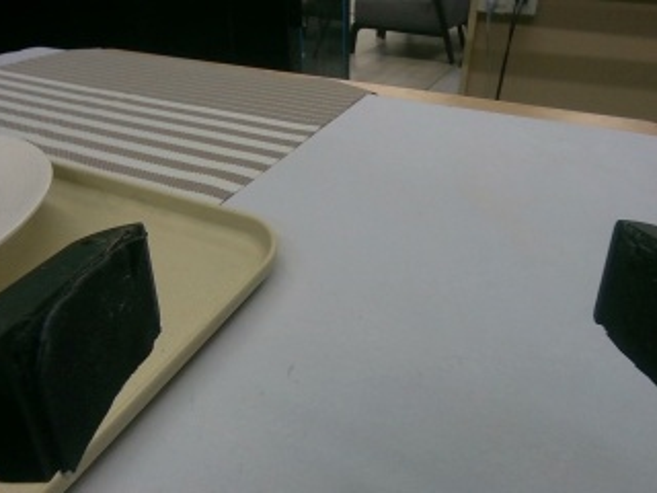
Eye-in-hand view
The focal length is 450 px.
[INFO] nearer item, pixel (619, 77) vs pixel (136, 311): pixel (136, 311)
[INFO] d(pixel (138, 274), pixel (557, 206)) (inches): 10
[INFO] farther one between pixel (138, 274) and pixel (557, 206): pixel (557, 206)
